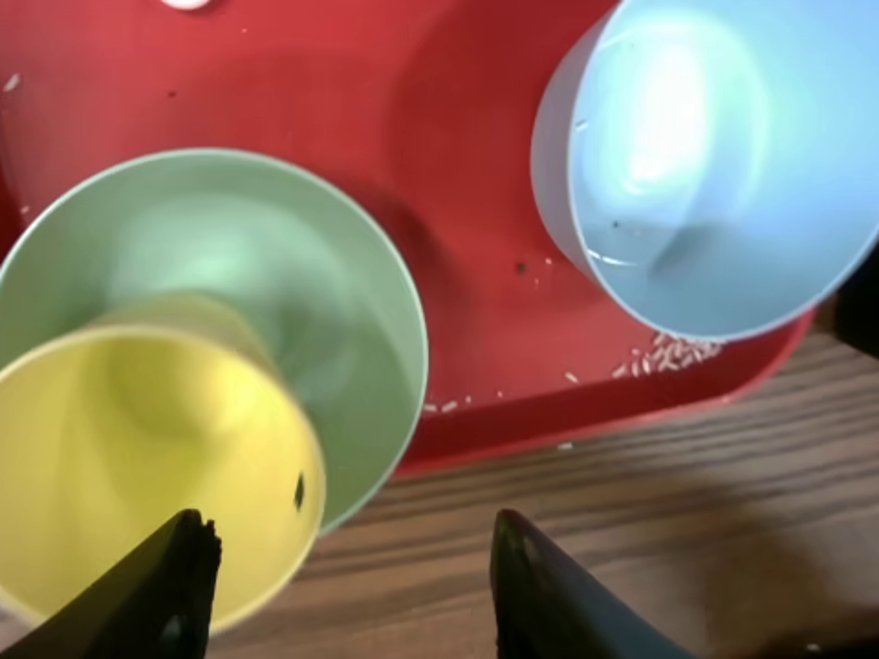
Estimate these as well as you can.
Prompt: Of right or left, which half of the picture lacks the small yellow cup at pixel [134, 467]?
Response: Right

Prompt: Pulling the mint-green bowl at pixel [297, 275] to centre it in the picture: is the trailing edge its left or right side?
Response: Left

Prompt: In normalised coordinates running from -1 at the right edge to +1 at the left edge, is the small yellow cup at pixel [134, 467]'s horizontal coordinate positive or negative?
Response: Positive

